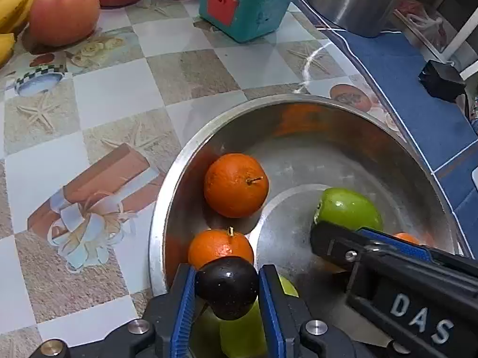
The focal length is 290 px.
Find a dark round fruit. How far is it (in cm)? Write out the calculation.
Location: (227, 281)
Edge pixels: (208, 262), (250, 308)
Apparent size = √((250 − 208)² + (308 − 262)²) = 62 px
Physical size ≈ 2.6 cm
Distance from the camera = focal length × physical size / apparent size = 290 × 2.6 / 62 = 12.2 cm
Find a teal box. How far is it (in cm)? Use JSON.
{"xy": [246, 8], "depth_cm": 22.6}
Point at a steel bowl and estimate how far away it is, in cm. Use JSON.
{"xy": [312, 145], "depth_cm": 22.2}
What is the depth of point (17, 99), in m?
0.194
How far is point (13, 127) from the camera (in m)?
0.184
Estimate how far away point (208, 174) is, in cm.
17.3
